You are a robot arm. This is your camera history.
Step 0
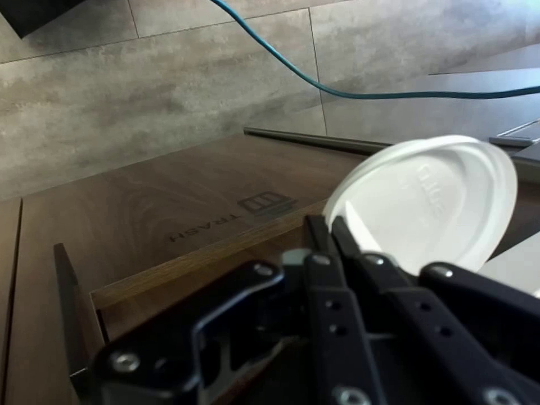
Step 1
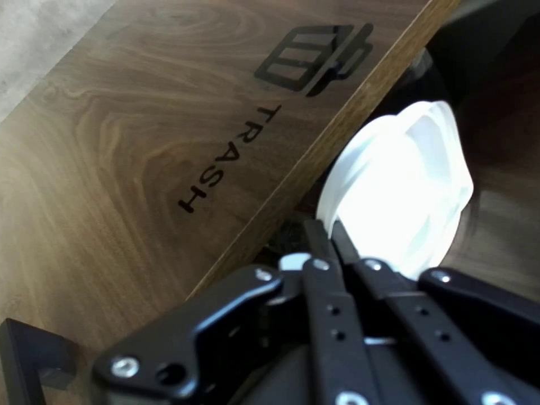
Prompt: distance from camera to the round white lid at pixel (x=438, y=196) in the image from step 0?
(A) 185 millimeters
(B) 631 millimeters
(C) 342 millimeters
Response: A

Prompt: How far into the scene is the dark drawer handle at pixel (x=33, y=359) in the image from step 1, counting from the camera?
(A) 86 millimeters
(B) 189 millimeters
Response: B

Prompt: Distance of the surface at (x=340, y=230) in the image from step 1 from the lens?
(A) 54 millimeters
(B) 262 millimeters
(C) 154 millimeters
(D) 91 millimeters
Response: C

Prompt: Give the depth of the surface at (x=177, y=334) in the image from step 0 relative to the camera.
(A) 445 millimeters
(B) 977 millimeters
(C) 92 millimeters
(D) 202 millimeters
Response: C

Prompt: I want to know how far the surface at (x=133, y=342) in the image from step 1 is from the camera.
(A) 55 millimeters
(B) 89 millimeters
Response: B

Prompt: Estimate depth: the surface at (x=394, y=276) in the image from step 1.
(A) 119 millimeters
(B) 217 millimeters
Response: A

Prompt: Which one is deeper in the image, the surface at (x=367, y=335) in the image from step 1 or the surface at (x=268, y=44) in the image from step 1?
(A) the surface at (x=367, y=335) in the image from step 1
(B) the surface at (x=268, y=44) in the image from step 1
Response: B

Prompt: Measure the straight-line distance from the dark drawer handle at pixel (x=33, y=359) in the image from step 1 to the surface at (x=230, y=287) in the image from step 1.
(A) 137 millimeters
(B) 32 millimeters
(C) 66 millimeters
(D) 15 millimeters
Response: A

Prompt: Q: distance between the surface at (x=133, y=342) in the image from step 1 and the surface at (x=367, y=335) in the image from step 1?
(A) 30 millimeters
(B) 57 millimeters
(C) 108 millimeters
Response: B

